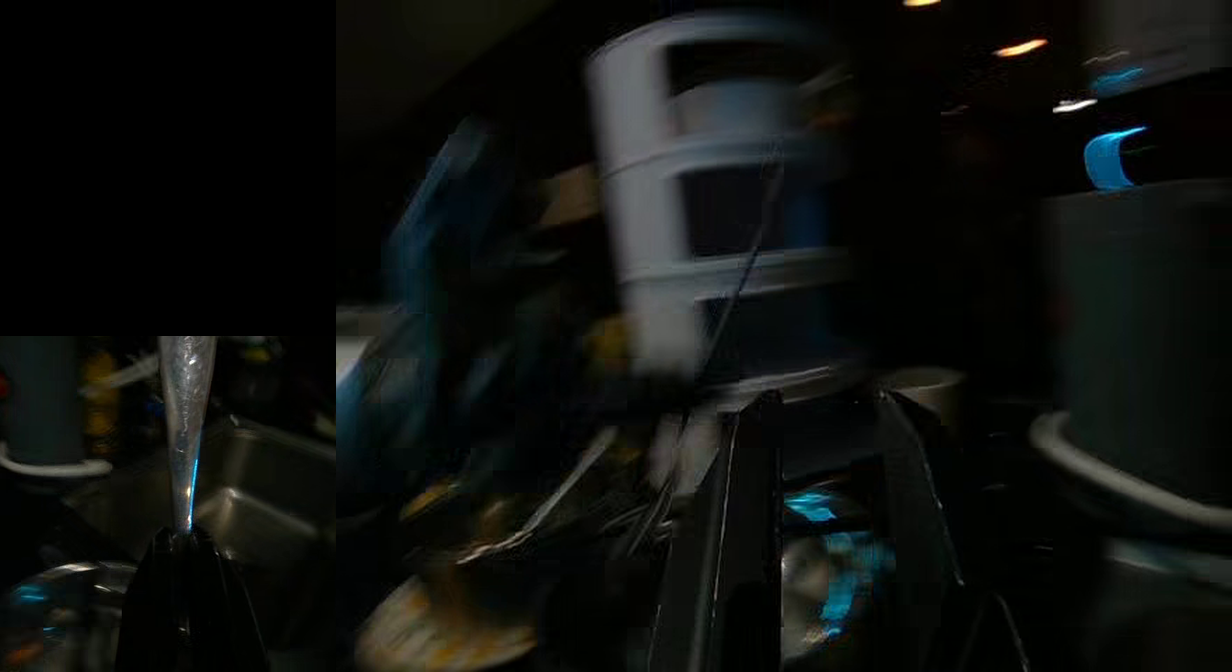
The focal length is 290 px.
distance camera the spoon at (187,420)
(Unit: centimetres) Round it. Leave out the unit. 9
From where this photo was taken, how far away is the surface at (84,444), in centimetres? Round it. Leave out the unit. 38
What's the depth to the surface at (108,502), in centimetres? Round it. Leave out the unit. 44
Let me check the distance from the spoon at (187,420) to the surface at (84,444). (Unit: centimetres) Round it. Leave out the unit. 32
